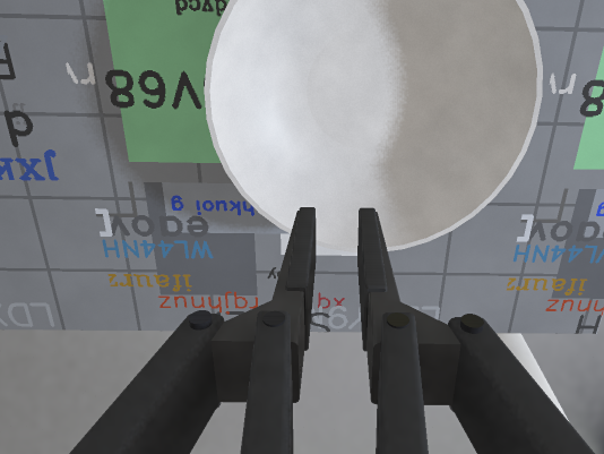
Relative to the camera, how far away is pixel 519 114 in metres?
0.26

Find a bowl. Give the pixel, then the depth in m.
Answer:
[373, 80], 0.288 m

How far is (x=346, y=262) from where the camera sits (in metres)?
0.35

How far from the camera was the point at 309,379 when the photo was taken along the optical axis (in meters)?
1.69

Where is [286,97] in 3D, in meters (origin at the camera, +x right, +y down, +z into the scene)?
(-0.009, -0.079, 0.294)

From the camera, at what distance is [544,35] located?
0.901 feet

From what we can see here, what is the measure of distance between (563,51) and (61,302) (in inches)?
15.24

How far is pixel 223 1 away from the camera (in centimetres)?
27.5

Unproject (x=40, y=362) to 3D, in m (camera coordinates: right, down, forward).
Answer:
(-0.855, 0.441, 1.689)

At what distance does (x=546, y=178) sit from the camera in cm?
31.7

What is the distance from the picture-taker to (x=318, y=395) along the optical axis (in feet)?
5.65

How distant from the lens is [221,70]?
257 millimetres
